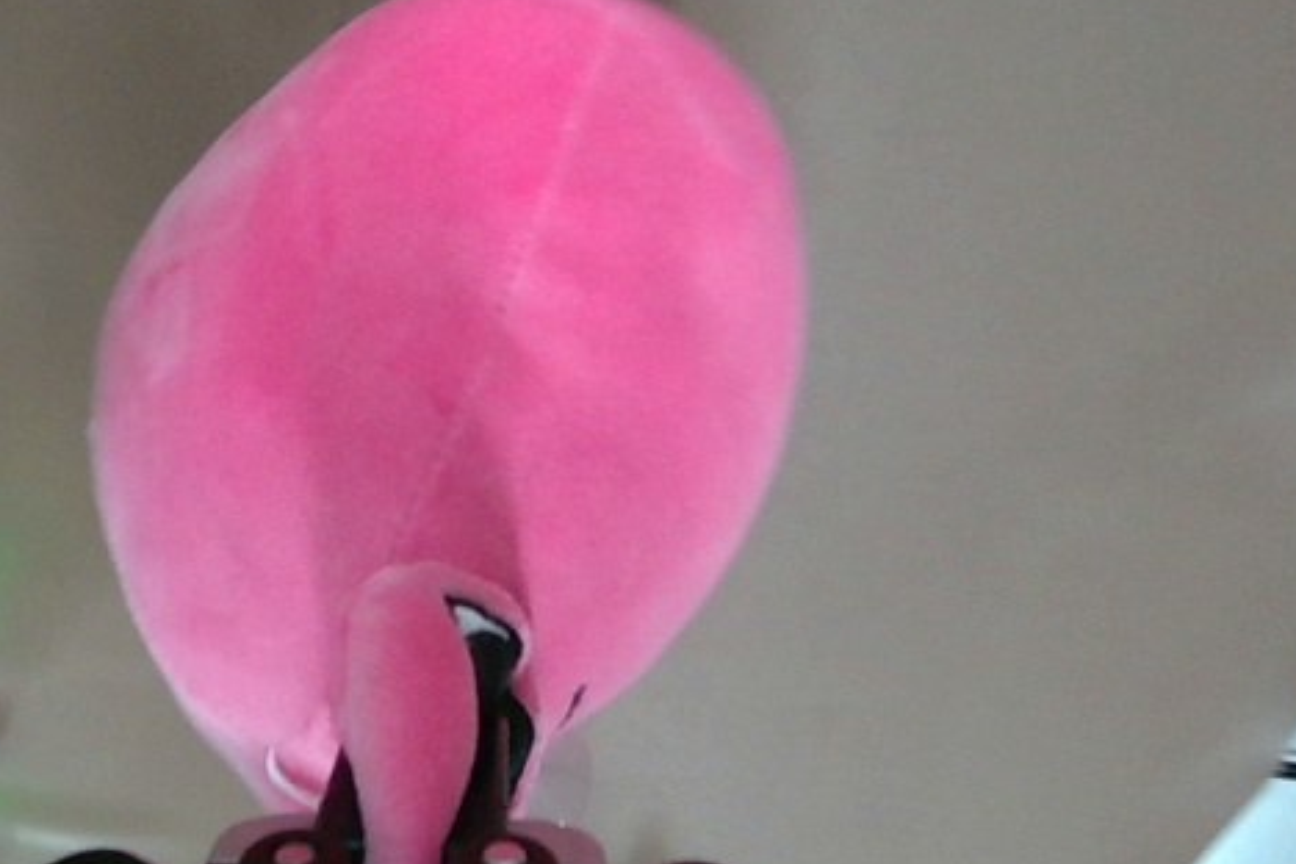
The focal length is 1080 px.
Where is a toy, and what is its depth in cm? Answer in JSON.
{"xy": [486, 350], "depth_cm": 18.9}
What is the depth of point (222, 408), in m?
0.188
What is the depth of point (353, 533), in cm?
17.3
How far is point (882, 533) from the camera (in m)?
0.649
